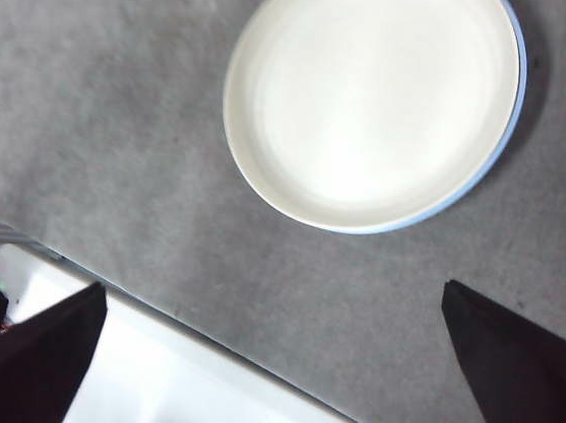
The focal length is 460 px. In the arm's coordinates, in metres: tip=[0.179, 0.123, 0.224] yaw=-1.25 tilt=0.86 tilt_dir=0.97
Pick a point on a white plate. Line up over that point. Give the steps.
White plate: pixel (373, 96)
Spot straight below the gripper: (462, 311)
Gap right in the picture: about -0.042 m
Gap up in the picture: about 0.149 m
Picture right, in the arm's axes = (cos(yaw), sin(yaw)) = (cos(-1.25), sin(-1.25)) = (0.315, -0.949)
Picture up, in the arm's axes = (-sin(yaw), cos(yaw)) = (0.949, 0.315)
Move = gap right * picture right + gap up * picture up = -0.042 * (0.315, -0.949) + 0.149 * (0.949, 0.315) = (0.128, 0.087) m
Target = tip + move = (0.179, 0.123) + (0.128, 0.087) = (0.307, 0.210) m
Distance to move = sqrt(0.128^2 + 0.087^2) = 0.155 m
Lined up before moving (within 0.02 m)? 0.155 >= 0.02, so no
